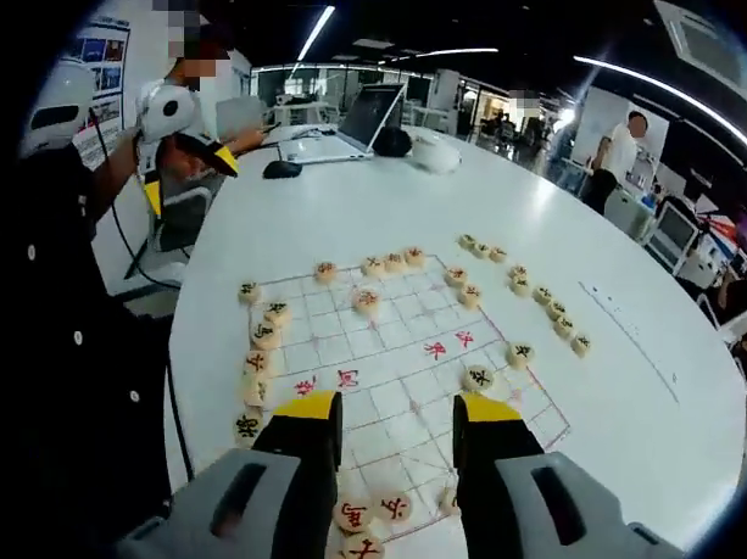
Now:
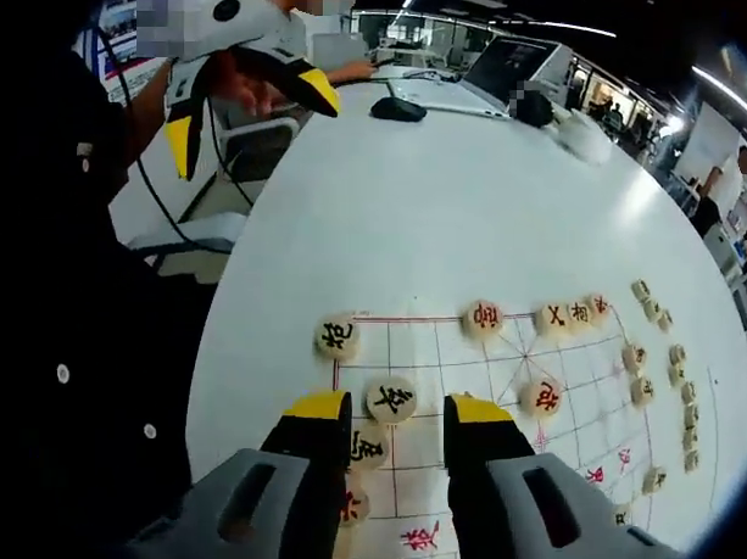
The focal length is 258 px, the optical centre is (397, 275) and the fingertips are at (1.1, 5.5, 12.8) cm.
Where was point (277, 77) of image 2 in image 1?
[202, 154]
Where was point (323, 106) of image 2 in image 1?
[231, 171]
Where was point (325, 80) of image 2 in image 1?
[230, 154]
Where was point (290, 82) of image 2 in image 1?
[210, 157]
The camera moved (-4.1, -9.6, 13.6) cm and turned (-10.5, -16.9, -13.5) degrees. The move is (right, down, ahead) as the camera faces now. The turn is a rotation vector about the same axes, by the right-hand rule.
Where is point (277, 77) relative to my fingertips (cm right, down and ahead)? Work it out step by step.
In image 1: (202, 154)
Lens distortion: too large to triangulate
Depth ~ 14.7 cm
Right of the camera ~ -9.8 cm
Down from the camera ~ -16.3 cm
Offset = (right, down, depth) - fingertips = (-9.8, -16.3, 14.7) - (1.1, 5.5, 12.8) = (-10.9, -21.8, 1.9) cm
Is that point where the fingertips would close? no
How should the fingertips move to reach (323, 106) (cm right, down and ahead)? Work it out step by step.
In image 1: (231, 171)
Lens distortion: too large to triangulate
Depth ~ 15.0 cm
Right of the camera ~ -5.3 cm
Down from the camera ~ -12.1 cm
Offset = (right, down, depth) - fingertips = (-5.3, -12.1, 15.0) - (1.1, 5.5, 12.8) = (-6.4, -17.6, 2.2) cm
Is that point where the fingertips would close? no
